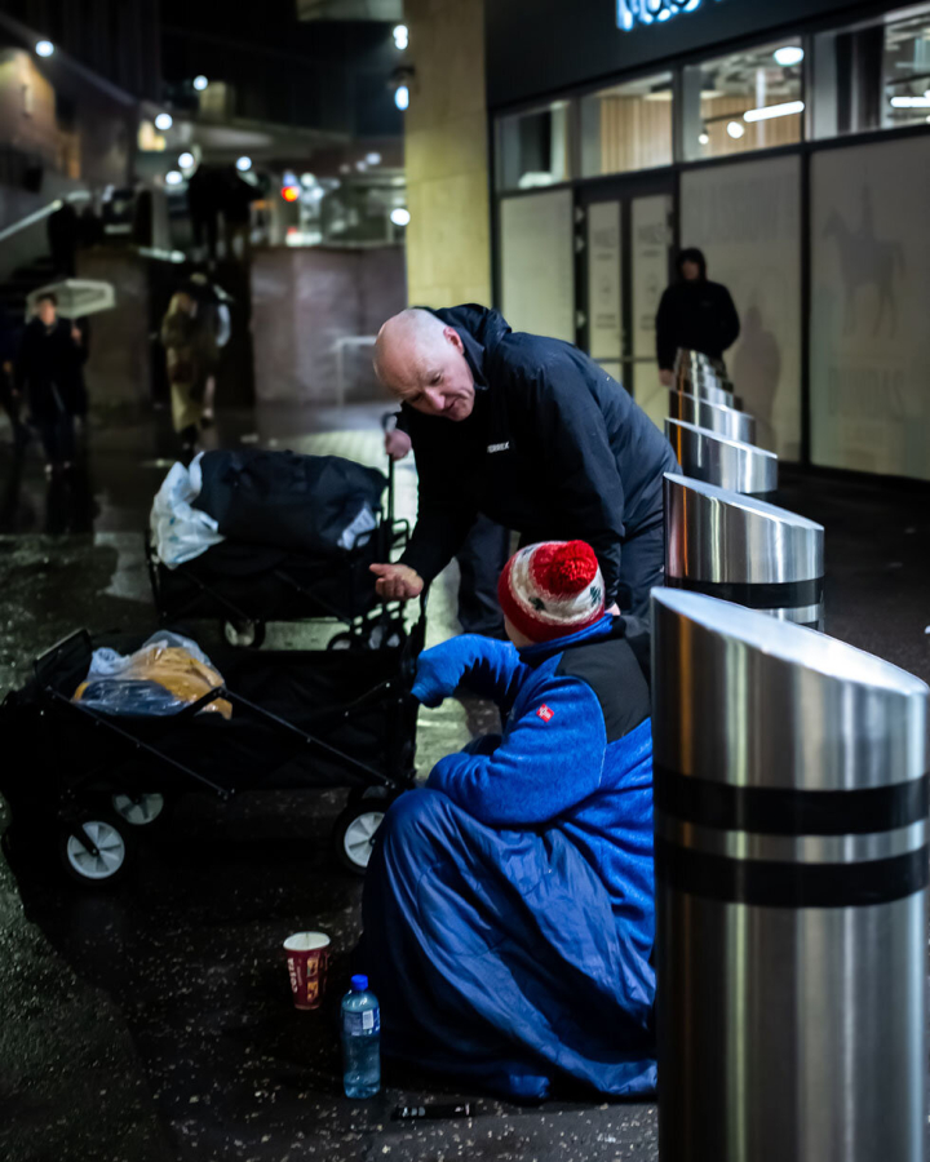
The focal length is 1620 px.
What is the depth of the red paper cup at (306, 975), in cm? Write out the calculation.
Edges: (308, 931), (299, 1010)
Actual span: about 19.6 cm
Apparent span = sqrt((308 - 299)^2 + (1010 - 931)^2) = 80 px
Depth = focal length * actual span / apparent span = 1620 * 19.6 / 80 = 396.9 cm
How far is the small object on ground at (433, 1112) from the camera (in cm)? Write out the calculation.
Edges: (391, 1113), (475, 1109)
Actual span: about 18.0 cm
Apparent span = sqrt((475 - 391)^2 + (1113 - 1109)^2) = 84 px
Depth = focal length * actual span / apparent span = 1620 * 18.0 / 84 = 347.1 cm
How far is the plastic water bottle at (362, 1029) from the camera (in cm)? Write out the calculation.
Edges: (359, 974), (361, 1098)
Actual span: about 27.2 cm
Apparent span = sqrt((361 - 359)^2 + (1098 - 974)^2) = 124 px
Depth = focal length * actual span / apparent span = 1620 * 27.2 / 124 = 355.4 cm
